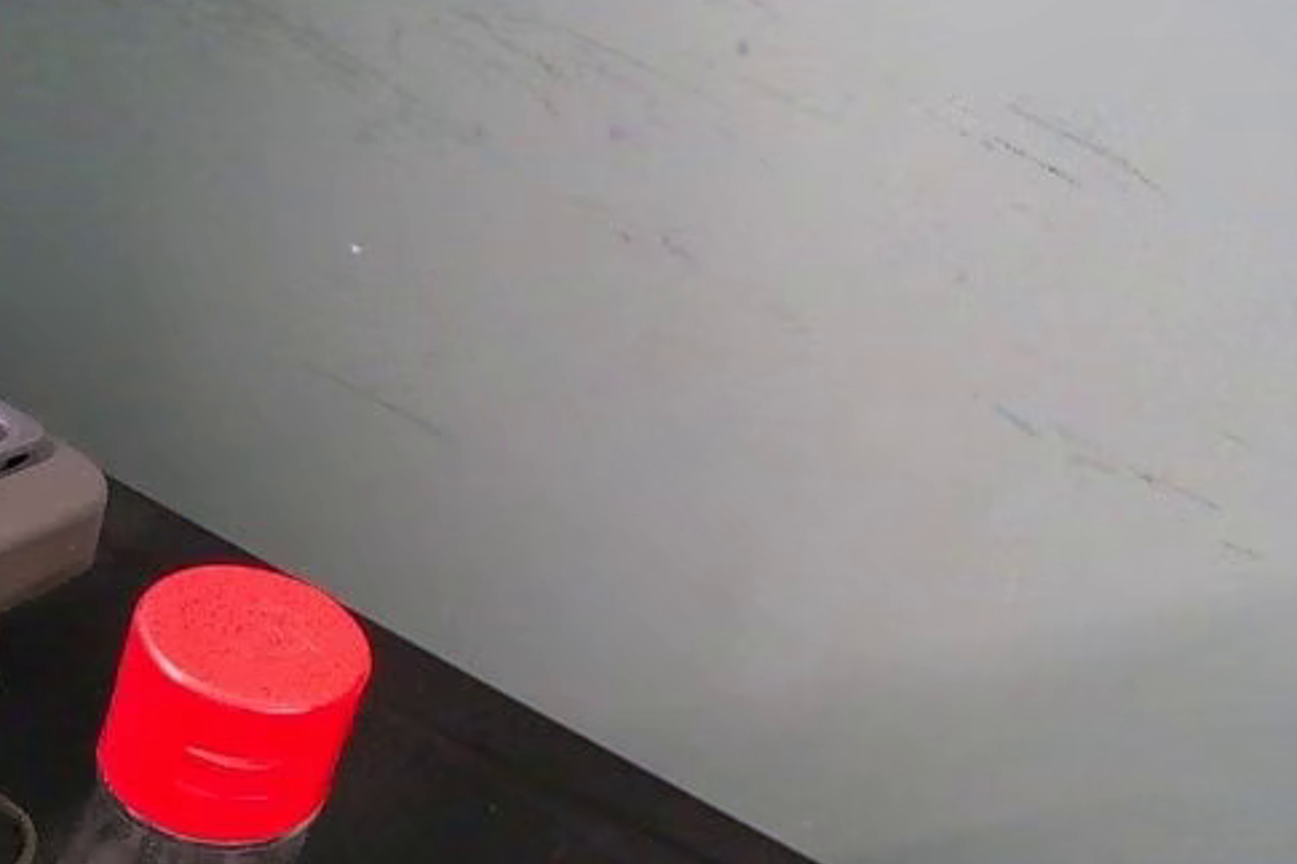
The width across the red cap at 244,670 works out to 28 millimeters.
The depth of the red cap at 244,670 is 121 millimeters.
